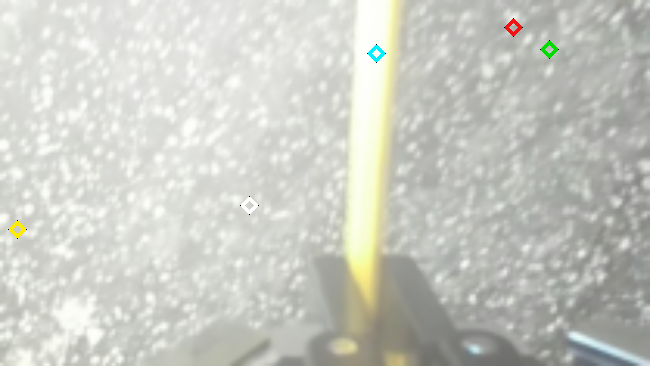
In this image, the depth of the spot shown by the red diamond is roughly 0.240 meters.
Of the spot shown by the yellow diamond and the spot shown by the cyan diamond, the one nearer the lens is the spot shown by the cyan diamond.
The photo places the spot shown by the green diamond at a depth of 0.244 meters.
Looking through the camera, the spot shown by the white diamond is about 0.238 meters away.
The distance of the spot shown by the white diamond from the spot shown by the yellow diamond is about 0.067 meters.
